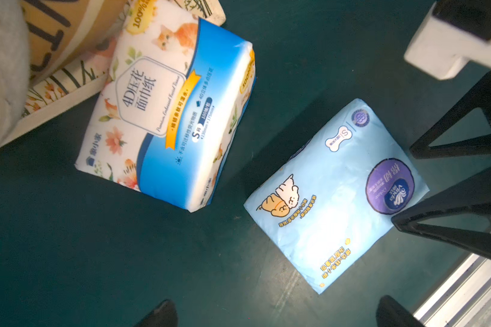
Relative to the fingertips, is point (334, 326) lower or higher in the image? Lower
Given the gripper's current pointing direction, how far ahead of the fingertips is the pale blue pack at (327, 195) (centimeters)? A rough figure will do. Approx. 8 cm
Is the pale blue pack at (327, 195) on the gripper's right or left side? Right
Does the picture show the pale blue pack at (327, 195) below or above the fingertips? Above
